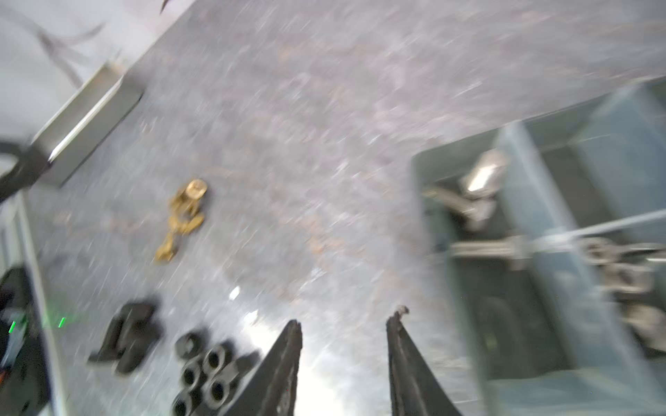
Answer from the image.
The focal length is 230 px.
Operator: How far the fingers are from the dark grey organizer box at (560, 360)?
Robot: About 16.4 cm
